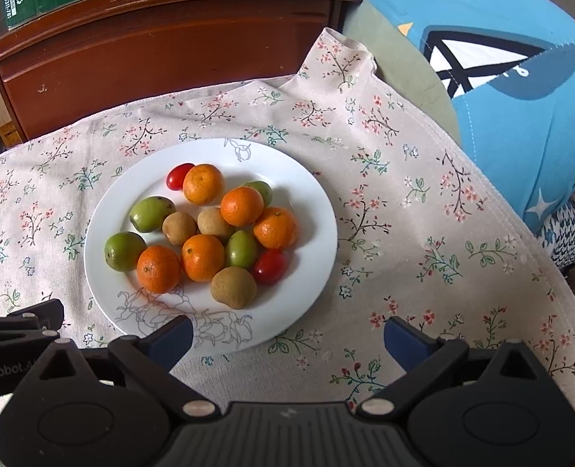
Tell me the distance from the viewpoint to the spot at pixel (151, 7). 23.5cm
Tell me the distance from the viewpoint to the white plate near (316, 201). 25.2cm
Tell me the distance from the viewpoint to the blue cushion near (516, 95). 13.8cm
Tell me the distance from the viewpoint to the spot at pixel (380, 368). 18.7cm
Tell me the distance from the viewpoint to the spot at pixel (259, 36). 31.0cm
